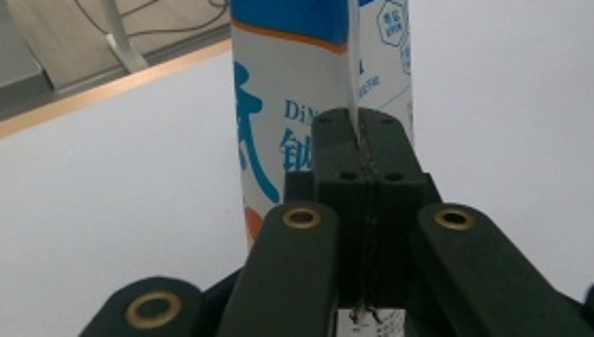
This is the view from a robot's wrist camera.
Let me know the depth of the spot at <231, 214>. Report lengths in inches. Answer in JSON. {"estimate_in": 10.2}
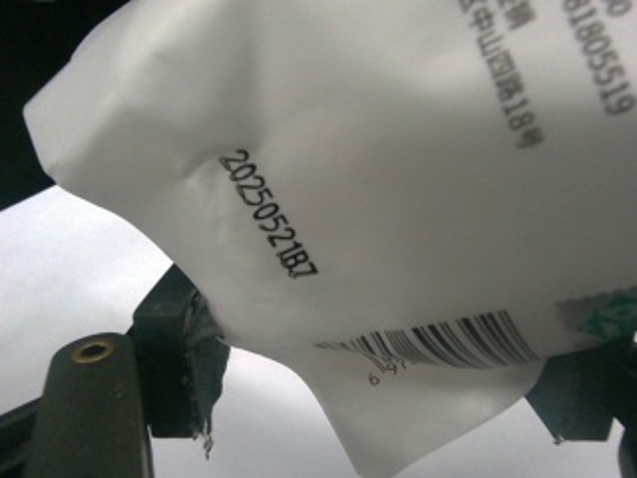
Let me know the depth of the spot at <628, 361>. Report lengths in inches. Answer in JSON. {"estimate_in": 2.7}
